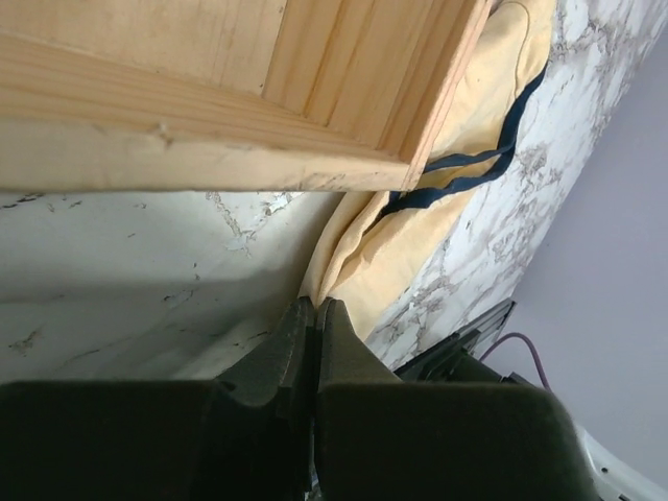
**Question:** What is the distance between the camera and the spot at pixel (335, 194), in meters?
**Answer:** 0.15 meters

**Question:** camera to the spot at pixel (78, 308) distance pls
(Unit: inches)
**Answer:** 4 inches

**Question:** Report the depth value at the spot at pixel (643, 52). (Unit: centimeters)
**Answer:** 55 centimeters

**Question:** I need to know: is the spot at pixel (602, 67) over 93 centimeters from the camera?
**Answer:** no

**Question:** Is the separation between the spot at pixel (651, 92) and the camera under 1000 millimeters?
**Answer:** yes

